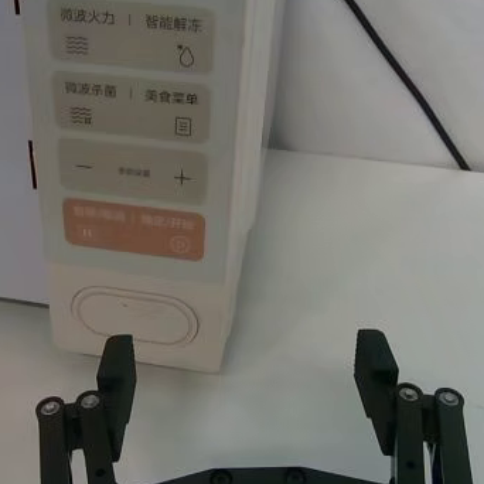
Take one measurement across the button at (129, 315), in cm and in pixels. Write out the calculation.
Physical span ≈ 5.6 cm
Edge pixels: (73, 307), (197, 325)
Apparent span = sqrt((197 - 73)^2 + (325 - 307)^2) = 125 px
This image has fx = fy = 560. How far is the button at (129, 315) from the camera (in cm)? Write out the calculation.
Depth = focal length * physical span / apparent span = 560 * 5.6 / 125 = 25.1 cm
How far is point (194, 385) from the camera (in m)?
0.267
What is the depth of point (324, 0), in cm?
44.7
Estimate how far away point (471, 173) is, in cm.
47.8
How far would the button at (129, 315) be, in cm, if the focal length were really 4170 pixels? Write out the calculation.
Depth = focal length * physical span / apparent span = 4170 * 5.6 / 125 = 186.8 cm
